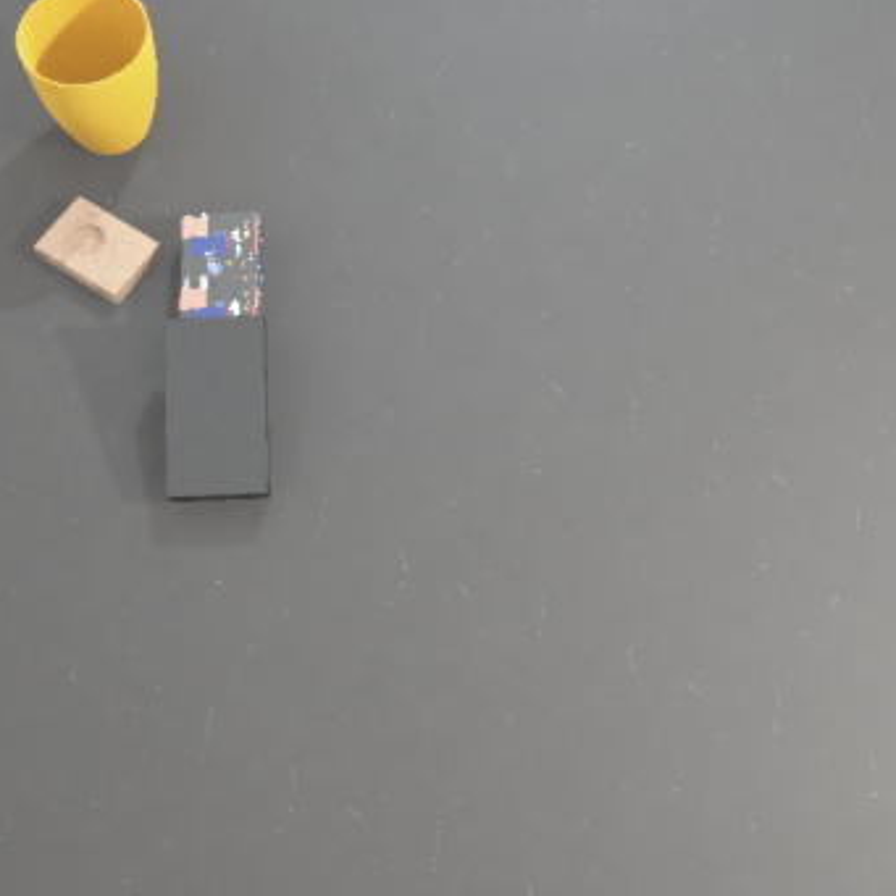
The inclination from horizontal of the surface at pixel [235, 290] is 0 degrees.
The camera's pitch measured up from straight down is 24 degrees.
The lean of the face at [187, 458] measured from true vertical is 76 degrees.
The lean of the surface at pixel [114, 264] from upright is 90 degrees.
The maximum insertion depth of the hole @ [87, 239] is 0.005 m.
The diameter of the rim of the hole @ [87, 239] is 0.025 m.
